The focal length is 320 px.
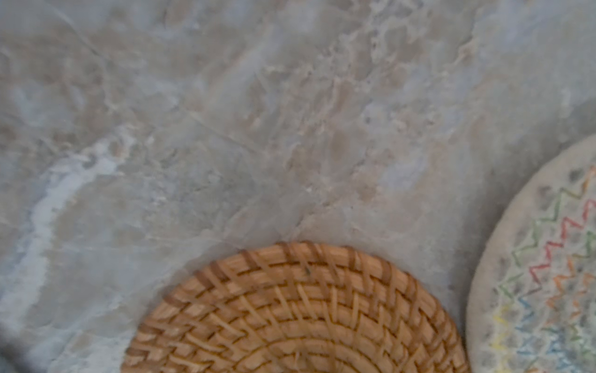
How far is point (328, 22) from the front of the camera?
0.08 meters

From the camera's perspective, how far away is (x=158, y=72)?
8.6 centimetres

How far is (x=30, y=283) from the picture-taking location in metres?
0.09

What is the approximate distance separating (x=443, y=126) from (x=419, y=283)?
41mm

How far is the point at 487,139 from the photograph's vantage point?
8.1 cm

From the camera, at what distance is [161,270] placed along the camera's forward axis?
0.09 metres

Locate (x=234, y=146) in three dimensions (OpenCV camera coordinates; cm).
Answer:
(-1.5, -0.9, 8.6)

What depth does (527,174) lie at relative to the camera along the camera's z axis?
3.18 inches

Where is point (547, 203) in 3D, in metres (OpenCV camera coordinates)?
(0.070, 0.004, 0.080)

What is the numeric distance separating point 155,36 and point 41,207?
0.05m

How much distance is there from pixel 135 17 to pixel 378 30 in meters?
0.06

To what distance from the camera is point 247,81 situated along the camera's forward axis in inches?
3.35

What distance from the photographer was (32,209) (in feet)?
0.30

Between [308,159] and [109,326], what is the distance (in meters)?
0.07

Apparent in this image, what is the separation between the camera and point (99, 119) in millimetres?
88

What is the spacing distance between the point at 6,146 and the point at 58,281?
3.3 cm

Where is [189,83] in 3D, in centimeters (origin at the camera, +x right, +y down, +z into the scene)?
(-2.5, -2.2, 8.6)

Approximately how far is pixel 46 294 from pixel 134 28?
6.7cm
